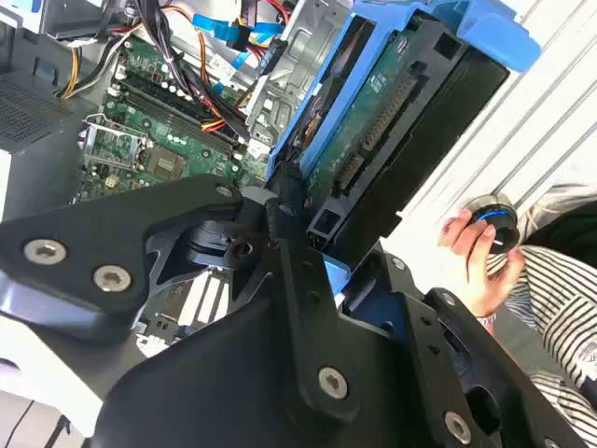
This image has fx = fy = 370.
The distance separating the surface at (361, 69) and the surface at (134, 91) is roughly 34.1 centimetres.
Of the surface at (443, 421) and the surface at (361, 69), nearest the camera position is the surface at (443, 421).
Seen from the camera, the surface at (369, 429) lies at a depth of 6.4 centimetres.
From the lens, the surface at (89, 347) is about 6.2 centimetres away.
From the surface at (215, 250) to the surface at (155, 35) it is 28.8 centimetres.
In terms of distance to the camera, between the surface at (215, 250) and the surface at (155, 35) the larger belongs to the surface at (155, 35).
From the surface at (89, 347) to the surface at (369, 429) it is 5.0 centimetres.
The camera depth at the surface at (134, 91) is 38.9 centimetres.
